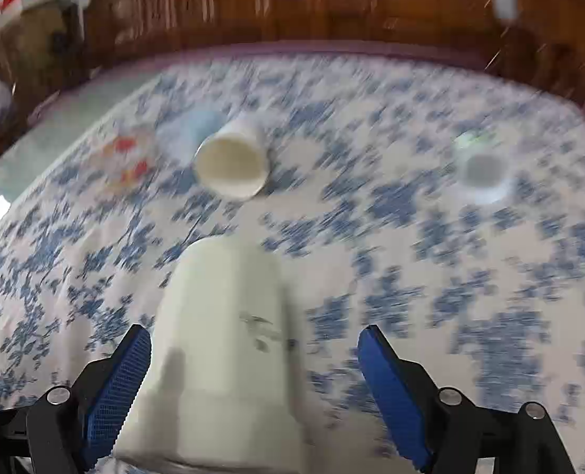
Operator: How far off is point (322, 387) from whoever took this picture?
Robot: Approx. 7.5 inches
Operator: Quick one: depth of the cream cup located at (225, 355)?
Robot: Approx. 5.3 inches
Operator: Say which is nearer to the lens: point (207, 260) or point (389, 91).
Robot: Point (207, 260)
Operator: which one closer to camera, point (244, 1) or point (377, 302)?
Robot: Point (377, 302)
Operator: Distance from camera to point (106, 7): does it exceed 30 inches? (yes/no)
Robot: Yes
